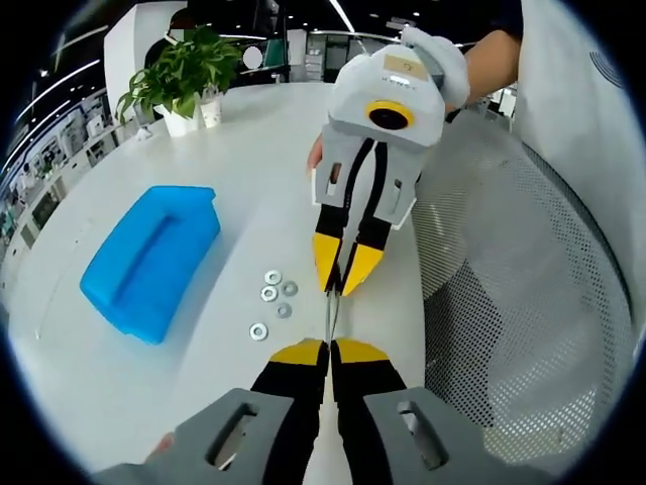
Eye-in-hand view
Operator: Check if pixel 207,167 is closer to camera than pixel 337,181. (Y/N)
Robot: N
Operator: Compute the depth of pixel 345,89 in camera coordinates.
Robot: Pixel 345,89 sits about 92 mm away.
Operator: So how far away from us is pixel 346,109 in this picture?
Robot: 106 mm or so.
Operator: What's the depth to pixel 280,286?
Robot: Pixel 280,286 sits about 189 mm away.
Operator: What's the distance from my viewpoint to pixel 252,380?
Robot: Close to 132 mm.
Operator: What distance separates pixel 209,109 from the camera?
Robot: 463 mm or so.
